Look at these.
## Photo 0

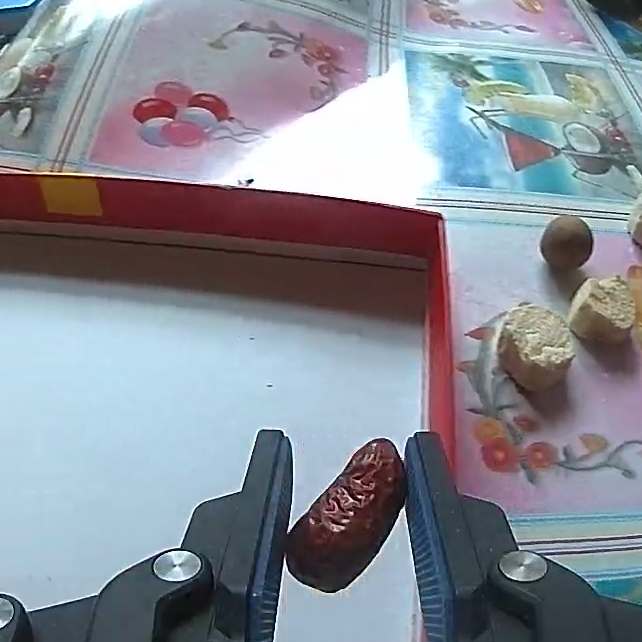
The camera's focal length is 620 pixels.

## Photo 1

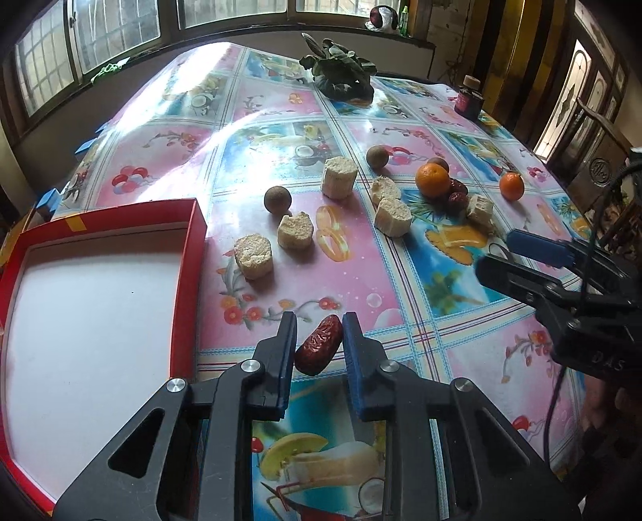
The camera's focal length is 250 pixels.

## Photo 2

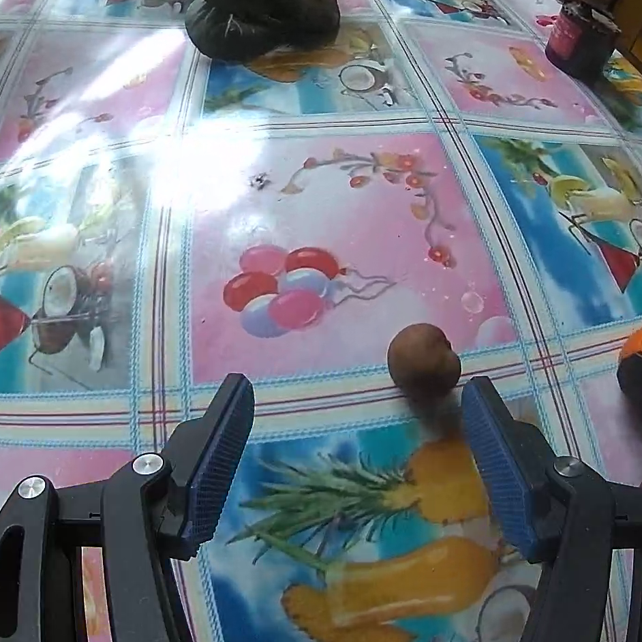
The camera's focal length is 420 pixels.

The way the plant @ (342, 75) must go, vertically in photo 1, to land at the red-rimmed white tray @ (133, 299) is down.
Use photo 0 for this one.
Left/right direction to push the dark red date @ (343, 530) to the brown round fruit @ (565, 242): right.
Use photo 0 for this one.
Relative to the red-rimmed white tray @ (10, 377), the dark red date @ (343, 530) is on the right in the image.
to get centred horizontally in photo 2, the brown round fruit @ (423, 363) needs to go left.
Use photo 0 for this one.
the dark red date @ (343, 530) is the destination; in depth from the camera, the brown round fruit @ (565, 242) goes closer
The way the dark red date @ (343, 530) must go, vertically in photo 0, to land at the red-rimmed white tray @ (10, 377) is up.
